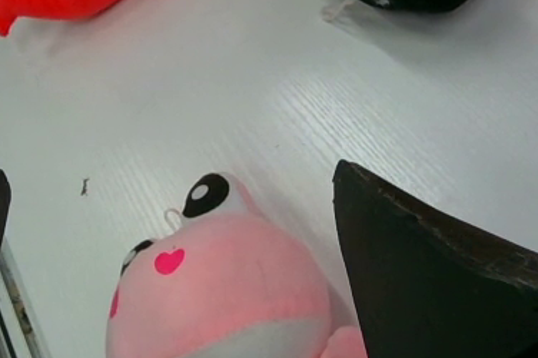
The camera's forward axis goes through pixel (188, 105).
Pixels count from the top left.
Operator: Output the position of the pink plush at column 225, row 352 minus the position of the fingertips, along camera axes x right, y down, z forward, in cm.
Robot: (2.0, 8.1, 8.0)
